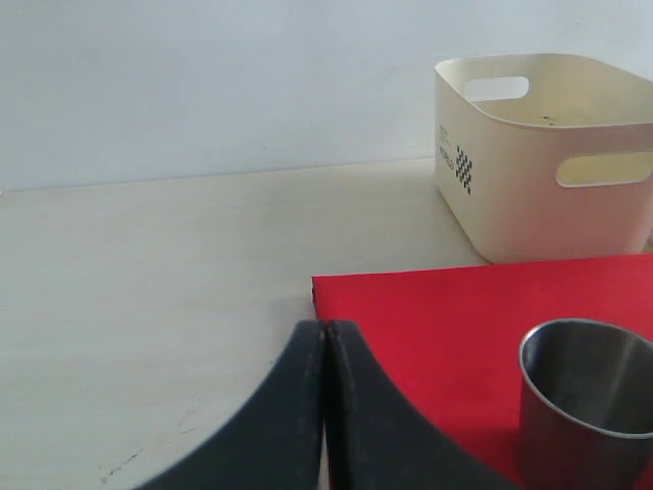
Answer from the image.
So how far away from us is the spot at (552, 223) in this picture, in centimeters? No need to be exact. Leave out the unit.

44

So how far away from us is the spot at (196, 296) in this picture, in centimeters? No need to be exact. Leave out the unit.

45

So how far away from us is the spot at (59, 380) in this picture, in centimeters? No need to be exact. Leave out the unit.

37

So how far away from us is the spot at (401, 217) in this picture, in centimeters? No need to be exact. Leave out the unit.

56

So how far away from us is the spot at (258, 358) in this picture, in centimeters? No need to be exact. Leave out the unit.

38

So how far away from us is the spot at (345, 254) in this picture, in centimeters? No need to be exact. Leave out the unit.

50

